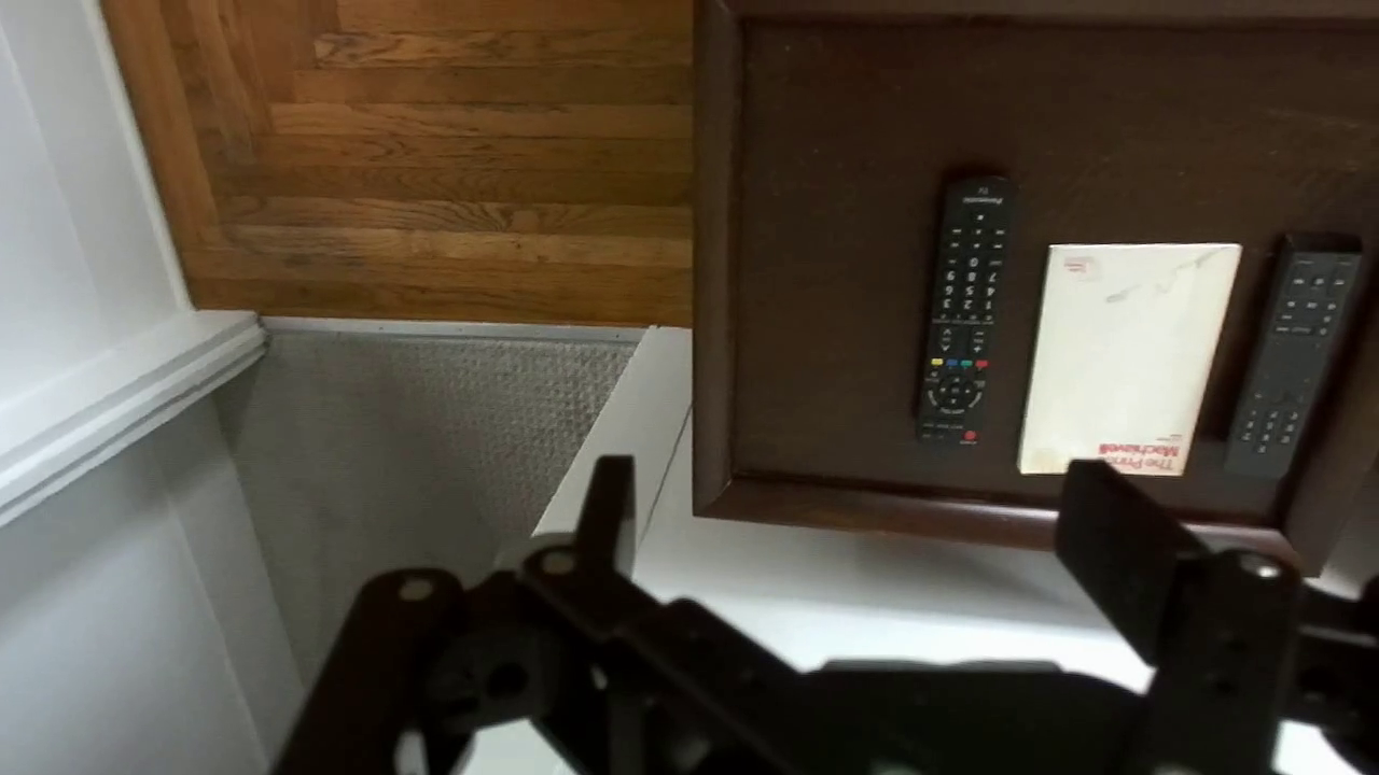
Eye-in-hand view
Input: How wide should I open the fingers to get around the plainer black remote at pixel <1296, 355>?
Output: 0.050 meters
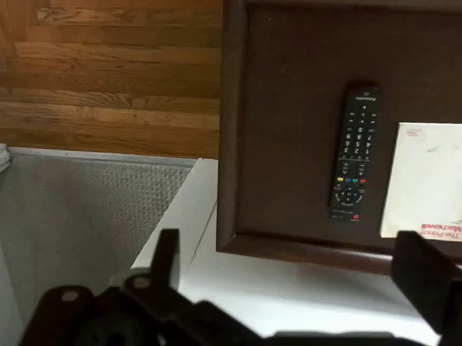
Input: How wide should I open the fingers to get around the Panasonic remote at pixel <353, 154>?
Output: 0.048 meters
